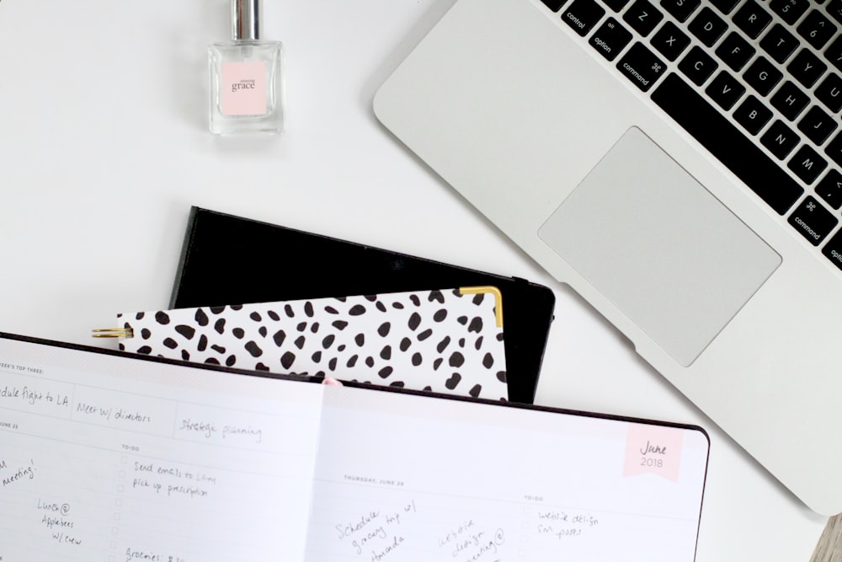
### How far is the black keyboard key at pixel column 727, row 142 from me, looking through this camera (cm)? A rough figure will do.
49 centimetres

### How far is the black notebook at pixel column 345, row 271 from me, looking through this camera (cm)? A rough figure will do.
51 centimetres

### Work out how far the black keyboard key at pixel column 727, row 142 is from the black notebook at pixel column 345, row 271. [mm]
207 millimetres

